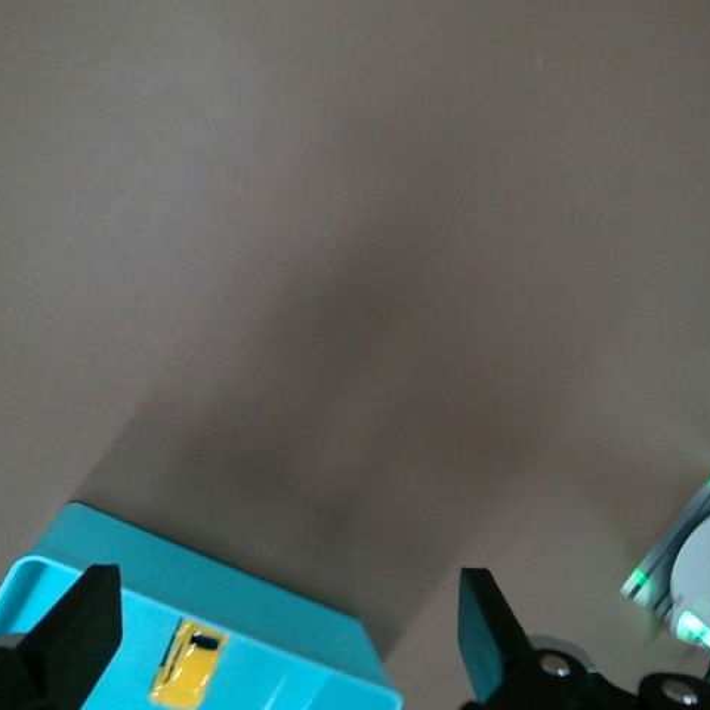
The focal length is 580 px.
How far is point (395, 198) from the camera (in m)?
0.468
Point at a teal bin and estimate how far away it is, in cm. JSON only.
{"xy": [296, 654], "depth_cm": 43.7}
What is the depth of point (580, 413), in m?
0.549
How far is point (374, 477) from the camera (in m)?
0.525
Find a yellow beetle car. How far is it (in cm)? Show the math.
Position in the image: (184, 676)
Endpoints: (166, 658), (212, 678)
Span in the image = √((212 − 166)² + (678 − 658)²) = 50 px
True span ≈ 4.5 cm
Distance = focal length × true span ÷ span in the image = 580 × 4.5 ÷ 50 = 52.2 cm
